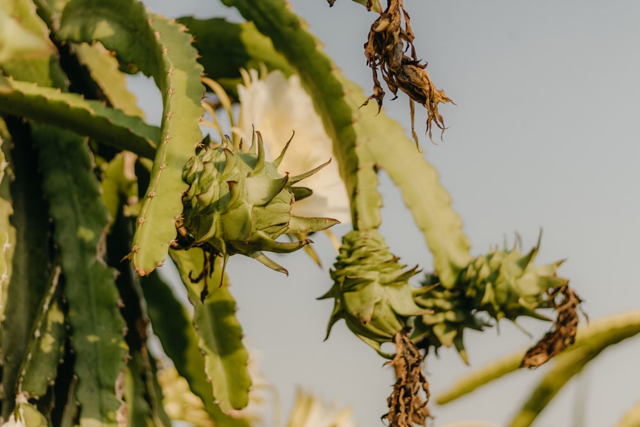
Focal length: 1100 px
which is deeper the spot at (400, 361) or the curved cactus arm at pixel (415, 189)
The curved cactus arm at pixel (415, 189)
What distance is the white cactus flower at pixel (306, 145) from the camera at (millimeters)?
847 mm
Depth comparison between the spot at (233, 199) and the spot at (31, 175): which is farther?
The spot at (31, 175)
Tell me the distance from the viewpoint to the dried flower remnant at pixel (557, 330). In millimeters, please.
799 mm
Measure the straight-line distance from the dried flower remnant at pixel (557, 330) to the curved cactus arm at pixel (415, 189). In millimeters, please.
160 mm
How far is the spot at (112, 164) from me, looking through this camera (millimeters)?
872 mm
